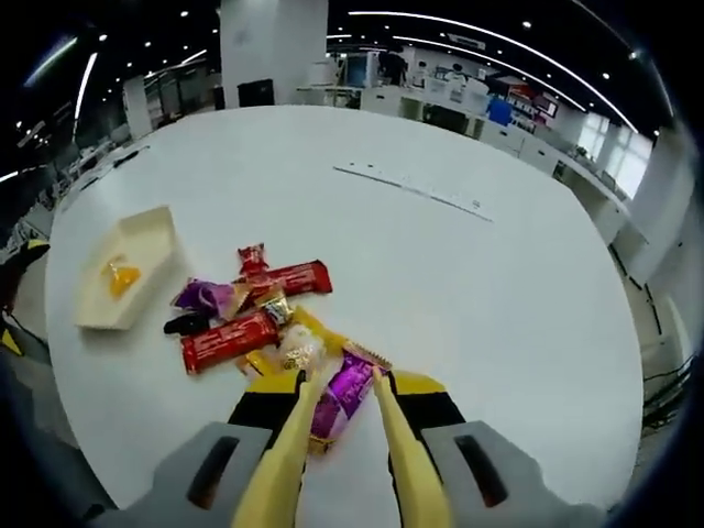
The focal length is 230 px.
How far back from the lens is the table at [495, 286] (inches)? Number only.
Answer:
9.0
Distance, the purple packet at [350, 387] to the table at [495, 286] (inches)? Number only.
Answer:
7.8
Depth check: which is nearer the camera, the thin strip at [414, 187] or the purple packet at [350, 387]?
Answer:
purple packet
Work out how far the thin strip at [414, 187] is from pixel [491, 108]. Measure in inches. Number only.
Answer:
83.5
